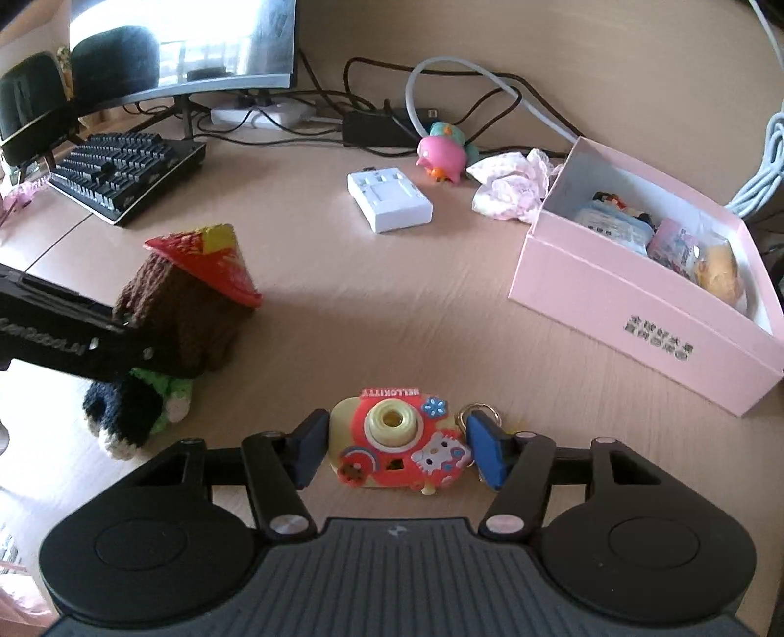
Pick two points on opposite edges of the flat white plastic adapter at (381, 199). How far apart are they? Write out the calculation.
True size ≈ 5.2 cm
Edges: (357, 205), (421, 192)
Size in pixels = √((421 - 357)² + (205 - 192)²) = 65 px
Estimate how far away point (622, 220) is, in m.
0.220
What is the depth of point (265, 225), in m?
0.277
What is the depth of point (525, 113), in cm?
33.4
